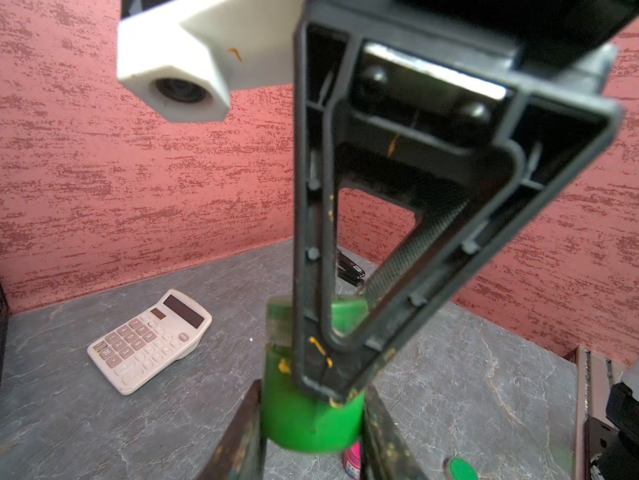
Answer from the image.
Does pixel (573, 97) fall at a range of less than 8.7cm from the camera?
yes
Depth estimate for pixel (209, 55), please.
9.2cm
What distance separates pixel (23, 173) from the camera?
41.4cm
How do pixel (96, 416) and pixel (617, 266) compare, which is closer to the camera?
pixel (96, 416)
In the actual world, pixel (573, 97) is how far from pixel (209, 55)?
10.0cm
Is the camera more than 80cm away from pixel (72, 185)?
no
Judge whether pixel (623, 94) lies more than 90cm away from the camera.
no
How far is it from pixel (617, 266) over to pixel (623, 94)?
28.6cm
